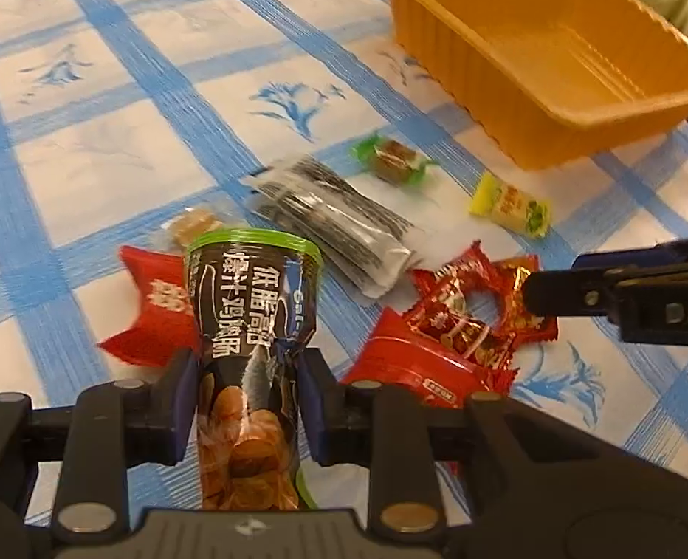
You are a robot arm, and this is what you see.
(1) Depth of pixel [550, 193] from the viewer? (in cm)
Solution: approximately 32.2 cm
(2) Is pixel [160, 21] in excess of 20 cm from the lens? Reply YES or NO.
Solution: YES
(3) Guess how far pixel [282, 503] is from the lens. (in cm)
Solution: approximately 13.1 cm
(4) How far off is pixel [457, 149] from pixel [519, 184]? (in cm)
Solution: approximately 4.4 cm
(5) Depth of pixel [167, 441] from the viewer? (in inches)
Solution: approximately 3.6 in
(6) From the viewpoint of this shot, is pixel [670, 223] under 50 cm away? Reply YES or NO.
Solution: YES
